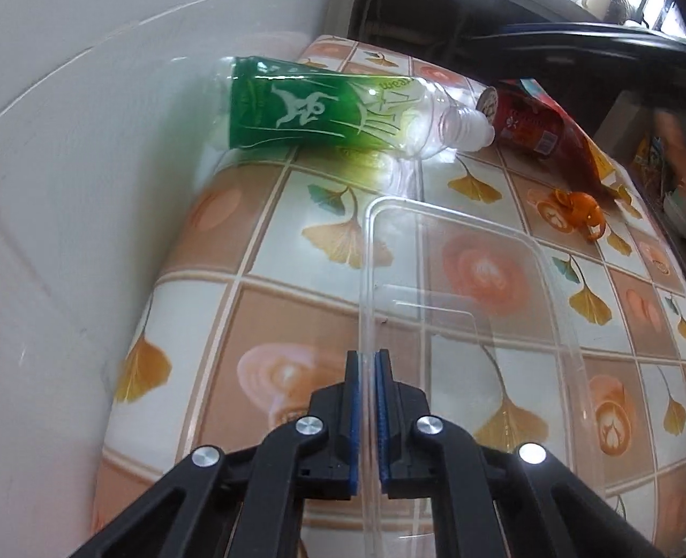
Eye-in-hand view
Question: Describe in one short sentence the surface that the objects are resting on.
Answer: The objects are on a surface with a tile-like pattern of brown and white squares, some printed with yellow leaves.

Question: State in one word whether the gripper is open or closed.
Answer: Closed

Question: Tell me the distance between the camera and the tiled-pattern worktop near 233,308. Reply in plain English.
Answer: Looking through the camera, the tiled-pattern worktop near 233,308 is about 14.7 cm away.

Question: How far off is the empty plastic bottle near 317,110 from whoever took this picture? Reply in plain English.
Answer: The camera is separated from the empty plastic bottle near 317,110 by 19.5 cm.

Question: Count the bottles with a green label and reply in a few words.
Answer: One bottle

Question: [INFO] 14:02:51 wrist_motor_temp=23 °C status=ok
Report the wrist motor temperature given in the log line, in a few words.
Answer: 23 °C

